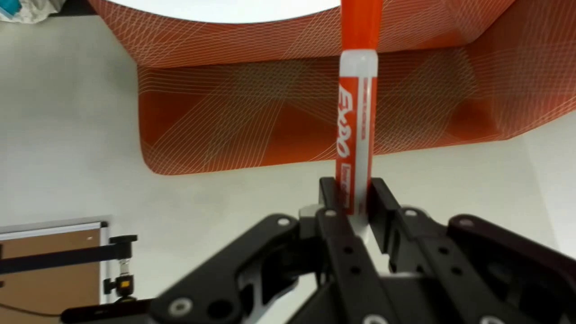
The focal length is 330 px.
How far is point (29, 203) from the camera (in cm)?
110.0
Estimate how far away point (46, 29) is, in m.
1.201
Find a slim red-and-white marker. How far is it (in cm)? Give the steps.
Location: (354, 133)
Edges: (338, 115), (374, 116)
Apparent size = sqrt((374 - 338)^2 + (116 - 115)^2) = 36 px
Actual size: about 1.7 cm
Distance from the camera = focal length * actual size / apparent size = 330 * 1.7 / 36 = 15.6 cm
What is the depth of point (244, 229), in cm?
117.2
